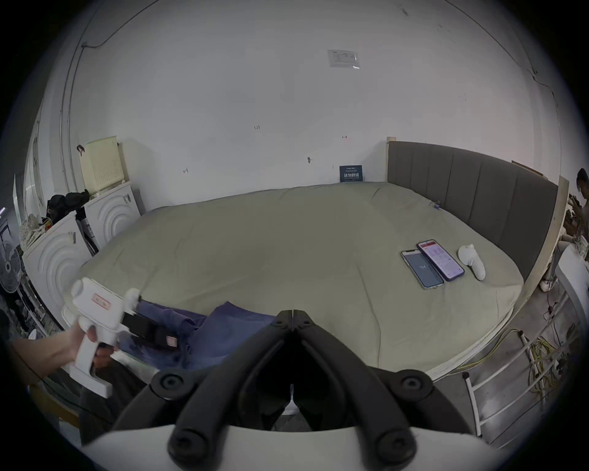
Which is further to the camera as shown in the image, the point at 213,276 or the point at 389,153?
the point at 389,153

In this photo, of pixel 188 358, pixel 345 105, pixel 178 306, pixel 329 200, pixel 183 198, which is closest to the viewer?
pixel 188 358

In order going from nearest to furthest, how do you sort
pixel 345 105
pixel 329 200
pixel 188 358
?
pixel 188 358 < pixel 329 200 < pixel 345 105

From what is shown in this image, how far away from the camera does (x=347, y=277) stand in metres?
0.390

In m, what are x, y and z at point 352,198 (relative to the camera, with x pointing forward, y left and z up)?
(0.838, -0.290, 0.191)

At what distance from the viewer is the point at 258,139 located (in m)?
1.082

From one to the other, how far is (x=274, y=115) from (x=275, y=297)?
1.156 meters

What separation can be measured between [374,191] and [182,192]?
142.9 centimetres

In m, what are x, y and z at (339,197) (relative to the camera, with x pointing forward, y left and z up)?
(0.867, -0.231, 0.196)

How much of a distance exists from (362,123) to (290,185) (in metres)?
0.716

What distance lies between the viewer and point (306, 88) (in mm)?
907

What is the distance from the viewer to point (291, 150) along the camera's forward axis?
112.7 cm

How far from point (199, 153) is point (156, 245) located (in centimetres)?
82.9

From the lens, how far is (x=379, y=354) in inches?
8.75

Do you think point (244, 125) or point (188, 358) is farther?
point (244, 125)

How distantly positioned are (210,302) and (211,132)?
47.34 inches

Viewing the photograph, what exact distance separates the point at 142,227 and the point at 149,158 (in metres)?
0.699

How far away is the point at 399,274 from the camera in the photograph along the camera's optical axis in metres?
0.370

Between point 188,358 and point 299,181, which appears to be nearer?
point 188,358

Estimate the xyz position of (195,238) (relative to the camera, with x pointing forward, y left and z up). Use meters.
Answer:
(0.634, 0.403, -0.009)

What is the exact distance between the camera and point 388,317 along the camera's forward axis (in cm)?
28.1

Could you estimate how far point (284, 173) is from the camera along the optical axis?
1202 millimetres

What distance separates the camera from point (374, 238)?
0.507 metres
